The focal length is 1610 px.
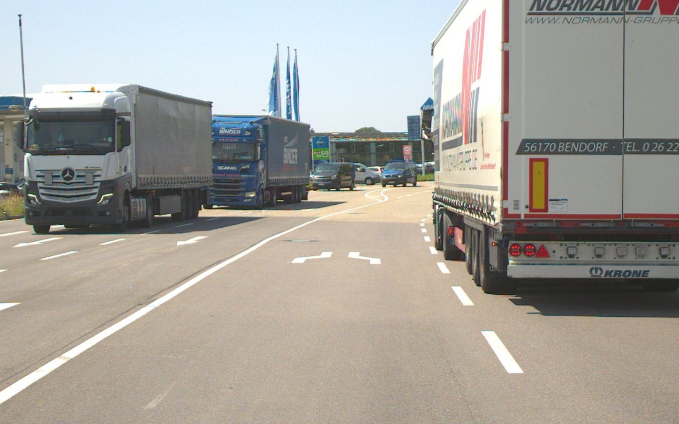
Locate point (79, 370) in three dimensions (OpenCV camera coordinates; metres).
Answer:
(-1.97, 1.19, 12.14)

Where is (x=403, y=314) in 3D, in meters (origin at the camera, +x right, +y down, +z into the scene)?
(0.68, 1.08, 17.14)

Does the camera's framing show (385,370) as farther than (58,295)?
No

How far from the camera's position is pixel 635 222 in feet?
53.2

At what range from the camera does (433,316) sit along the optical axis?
17.0 metres

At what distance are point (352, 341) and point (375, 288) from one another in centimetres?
623

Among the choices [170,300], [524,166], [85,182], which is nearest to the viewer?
[524,166]

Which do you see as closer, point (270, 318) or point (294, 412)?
point (294, 412)

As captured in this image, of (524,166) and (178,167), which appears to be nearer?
(524,166)

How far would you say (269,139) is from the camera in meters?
67.6

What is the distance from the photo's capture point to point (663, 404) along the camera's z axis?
34.5 ft

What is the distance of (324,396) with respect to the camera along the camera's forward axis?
10882 millimetres

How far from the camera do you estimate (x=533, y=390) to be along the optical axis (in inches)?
442

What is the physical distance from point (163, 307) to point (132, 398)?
278 inches

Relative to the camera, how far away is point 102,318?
16.4 meters

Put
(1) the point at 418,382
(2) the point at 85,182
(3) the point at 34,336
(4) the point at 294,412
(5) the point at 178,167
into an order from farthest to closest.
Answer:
(5) the point at 178,167 → (2) the point at 85,182 → (3) the point at 34,336 → (1) the point at 418,382 → (4) the point at 294,412

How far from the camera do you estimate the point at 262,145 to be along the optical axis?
228 feet

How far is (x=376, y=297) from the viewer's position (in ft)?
63.3

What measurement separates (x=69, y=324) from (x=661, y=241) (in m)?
7.00

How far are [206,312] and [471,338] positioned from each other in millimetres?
3586

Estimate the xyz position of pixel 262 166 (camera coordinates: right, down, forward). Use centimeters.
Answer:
(-325, -191, 6757)

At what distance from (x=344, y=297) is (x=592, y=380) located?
25.7 feet

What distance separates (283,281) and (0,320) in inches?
247
